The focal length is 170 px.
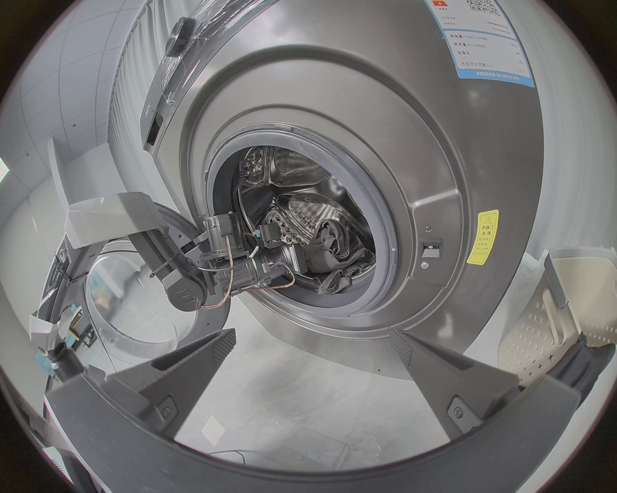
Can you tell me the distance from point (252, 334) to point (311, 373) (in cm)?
33.8

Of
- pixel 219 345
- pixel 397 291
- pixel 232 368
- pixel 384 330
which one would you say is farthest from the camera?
pixel 232 368

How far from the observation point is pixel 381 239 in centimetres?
16.0

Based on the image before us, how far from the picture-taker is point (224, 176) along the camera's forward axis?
238 mm

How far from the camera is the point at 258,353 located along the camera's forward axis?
58.8 centimetres

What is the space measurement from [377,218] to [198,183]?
30.1cm

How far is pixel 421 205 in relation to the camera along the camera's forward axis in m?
0.124

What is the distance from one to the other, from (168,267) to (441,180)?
32.2 centimetres

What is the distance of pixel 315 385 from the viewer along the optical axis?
0.435 metres

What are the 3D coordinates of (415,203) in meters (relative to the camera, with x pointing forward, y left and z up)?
(0.126, -0.091, 0.037)

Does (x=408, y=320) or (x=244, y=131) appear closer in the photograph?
(x=244, y=131)

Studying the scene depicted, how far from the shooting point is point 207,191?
24.8cm

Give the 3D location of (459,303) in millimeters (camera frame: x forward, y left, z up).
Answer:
(149, -177, -69)

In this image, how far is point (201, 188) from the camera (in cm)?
26.3

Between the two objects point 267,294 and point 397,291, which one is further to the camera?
point 267,294

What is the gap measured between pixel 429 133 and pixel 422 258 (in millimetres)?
116

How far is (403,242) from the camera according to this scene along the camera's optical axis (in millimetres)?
152

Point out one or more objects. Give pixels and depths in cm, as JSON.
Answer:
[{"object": "drum", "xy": [302, 225], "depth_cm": 59.4}]
